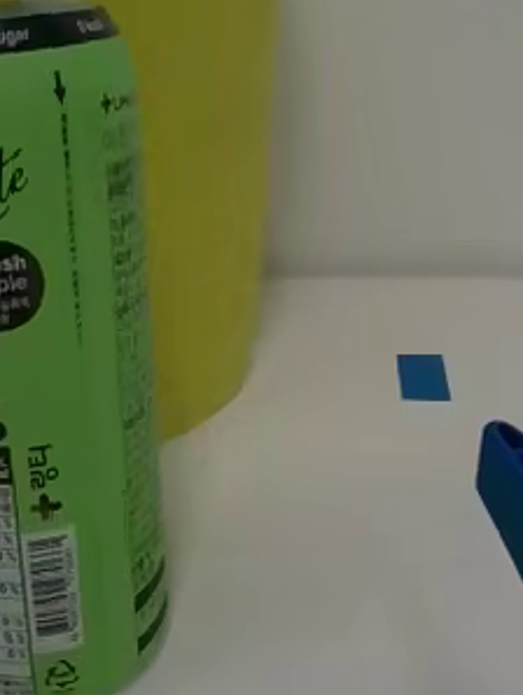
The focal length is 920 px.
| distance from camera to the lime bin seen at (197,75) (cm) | 28 |
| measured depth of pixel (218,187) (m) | 0.32 |
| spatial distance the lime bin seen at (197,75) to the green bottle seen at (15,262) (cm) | 13 |
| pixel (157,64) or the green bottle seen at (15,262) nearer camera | green bottle seen at (15,262) |
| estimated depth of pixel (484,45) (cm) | 43 |
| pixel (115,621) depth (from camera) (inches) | 9 |
